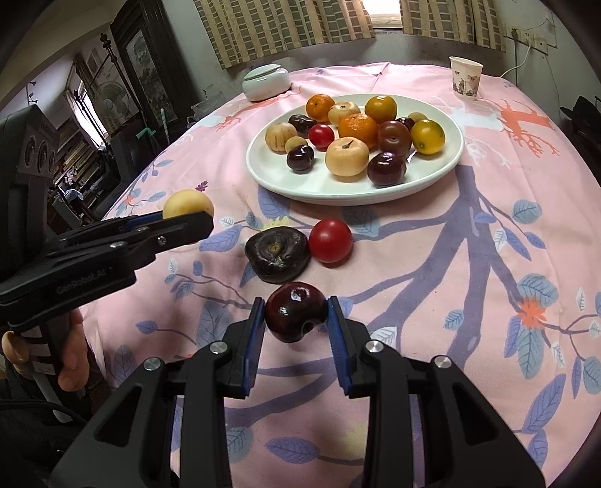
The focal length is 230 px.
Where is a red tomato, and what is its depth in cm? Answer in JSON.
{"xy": [330, 238], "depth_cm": 16.0}
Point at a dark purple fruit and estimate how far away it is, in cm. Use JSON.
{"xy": [297, 305], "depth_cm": 11.3}
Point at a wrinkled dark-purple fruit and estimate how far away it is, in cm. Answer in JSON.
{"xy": [301, 156], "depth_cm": 23.5}
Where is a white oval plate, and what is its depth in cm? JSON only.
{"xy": [322, 183], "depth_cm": 22.7}
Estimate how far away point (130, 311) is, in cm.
19.2
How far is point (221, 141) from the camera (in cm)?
40.3
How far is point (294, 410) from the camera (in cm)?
11.1
